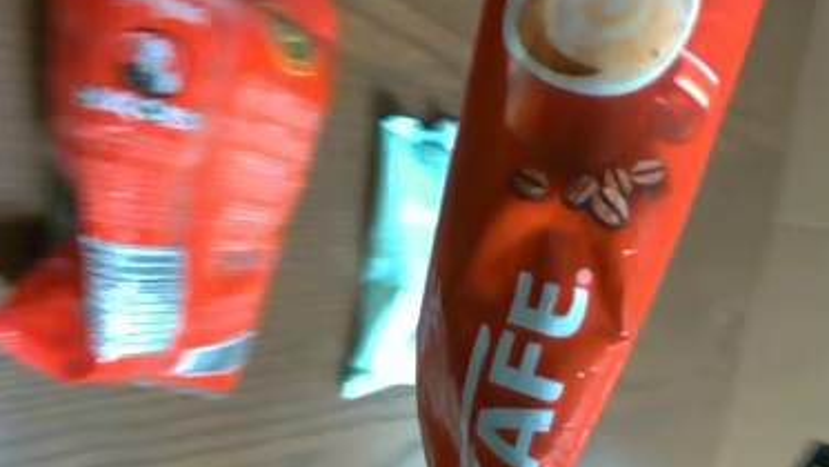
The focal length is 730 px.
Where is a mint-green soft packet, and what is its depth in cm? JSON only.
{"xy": [418, 143], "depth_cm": 32.2}
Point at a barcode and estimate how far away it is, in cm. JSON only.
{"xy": [132, 274], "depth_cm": 19.3}
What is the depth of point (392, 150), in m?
0.310
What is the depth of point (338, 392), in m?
0.340
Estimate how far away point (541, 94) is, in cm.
6.8
